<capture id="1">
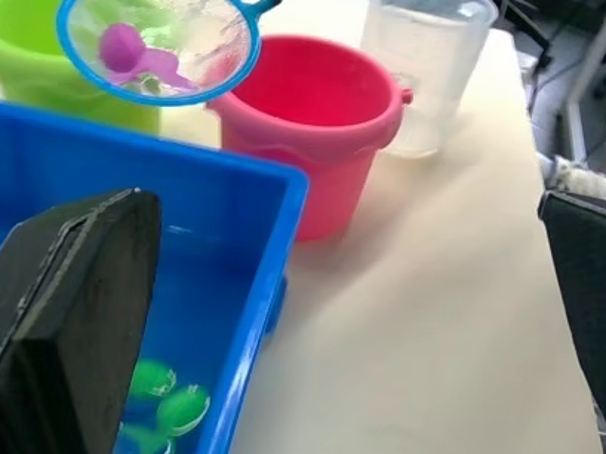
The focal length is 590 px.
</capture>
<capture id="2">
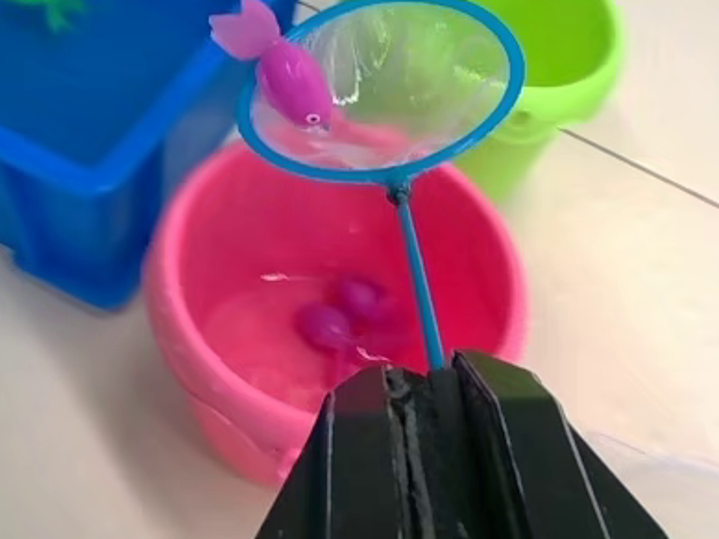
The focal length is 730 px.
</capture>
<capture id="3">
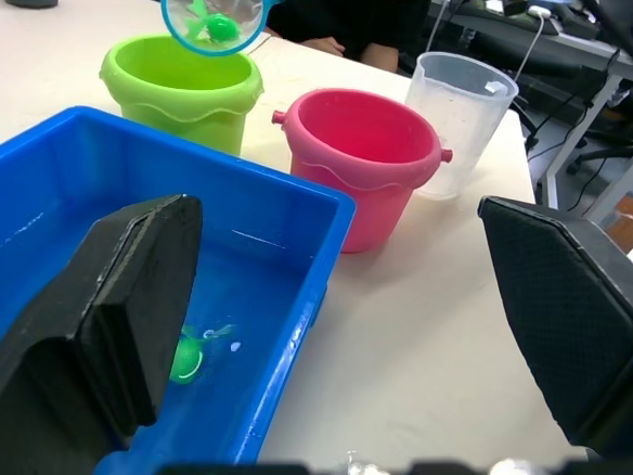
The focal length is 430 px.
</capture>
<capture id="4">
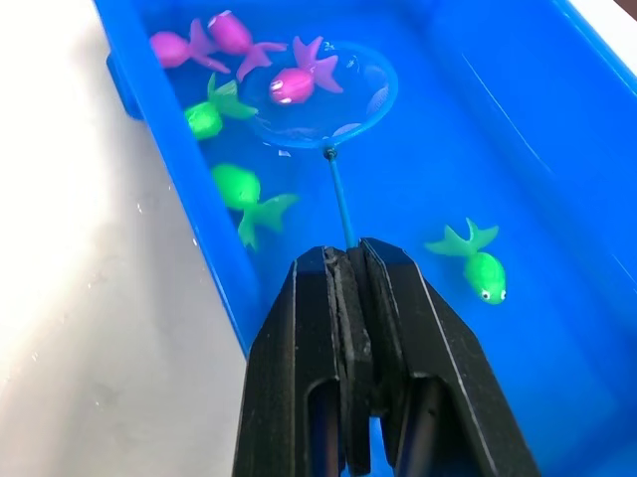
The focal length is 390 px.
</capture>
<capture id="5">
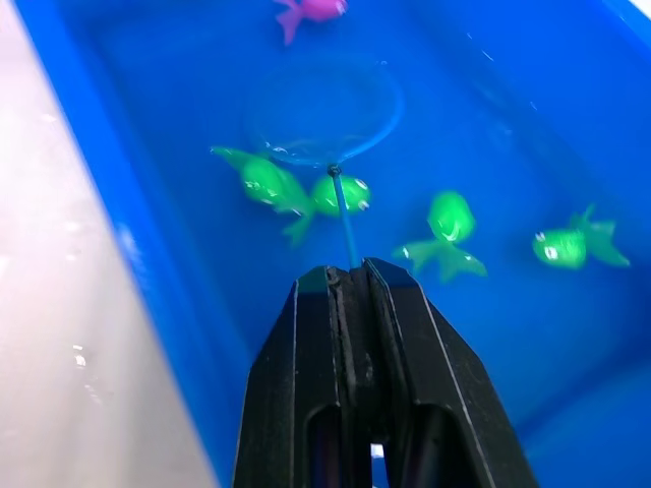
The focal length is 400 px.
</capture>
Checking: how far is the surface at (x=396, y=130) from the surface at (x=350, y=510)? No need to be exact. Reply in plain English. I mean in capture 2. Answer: That's roughly 14 cm.
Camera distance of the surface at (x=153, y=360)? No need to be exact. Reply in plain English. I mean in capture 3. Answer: It's roughly 7 cm from the lens.
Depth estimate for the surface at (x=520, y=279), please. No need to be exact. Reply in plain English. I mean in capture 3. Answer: About 8 cm.
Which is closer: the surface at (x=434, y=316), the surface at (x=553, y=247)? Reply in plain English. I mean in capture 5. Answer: I'd say the surface at (x=434, y=316).
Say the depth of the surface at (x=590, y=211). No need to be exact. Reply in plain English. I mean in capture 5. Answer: Around 17 cm.
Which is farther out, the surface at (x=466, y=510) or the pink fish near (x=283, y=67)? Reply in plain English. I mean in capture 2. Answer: I think the pink fish near (x=283, y=67).
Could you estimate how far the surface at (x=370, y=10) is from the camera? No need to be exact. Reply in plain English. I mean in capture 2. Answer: Approximately 20 cm.
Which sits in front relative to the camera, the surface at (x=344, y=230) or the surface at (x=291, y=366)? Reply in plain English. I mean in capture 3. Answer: Closer: the surface at (x=291, y=366)
